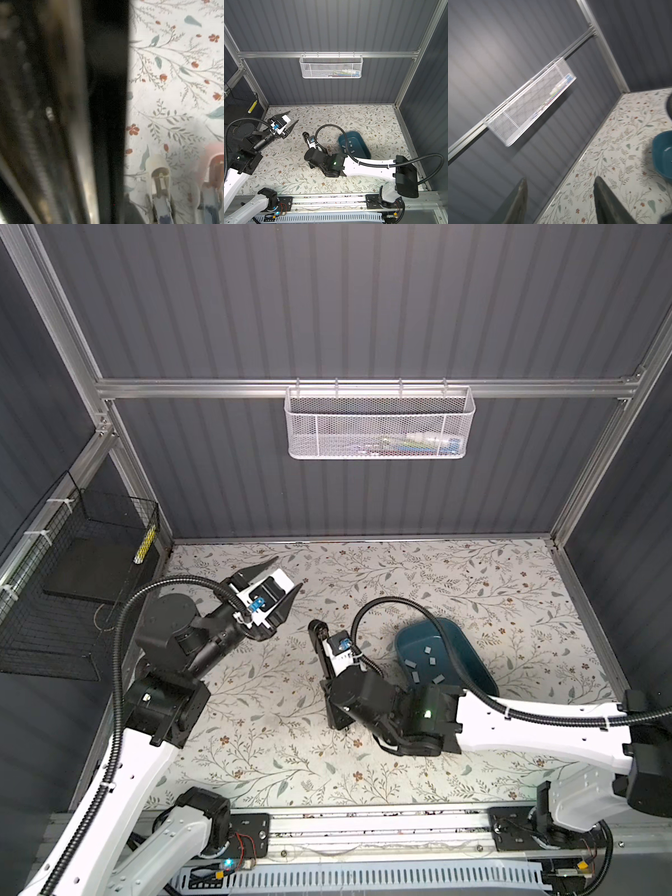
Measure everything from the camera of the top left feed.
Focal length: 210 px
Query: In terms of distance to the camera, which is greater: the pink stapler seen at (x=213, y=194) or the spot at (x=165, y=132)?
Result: The spot at (x=165, y=132)
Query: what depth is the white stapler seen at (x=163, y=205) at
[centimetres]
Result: 25.8 centimetres
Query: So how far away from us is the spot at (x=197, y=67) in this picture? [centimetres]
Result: 34.6 centimetres
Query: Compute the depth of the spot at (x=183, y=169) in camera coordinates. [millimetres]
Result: 292 millimetres
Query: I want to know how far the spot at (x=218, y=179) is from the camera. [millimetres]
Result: 251 millimetres
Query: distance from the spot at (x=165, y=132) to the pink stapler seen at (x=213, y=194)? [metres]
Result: 0.086 metres
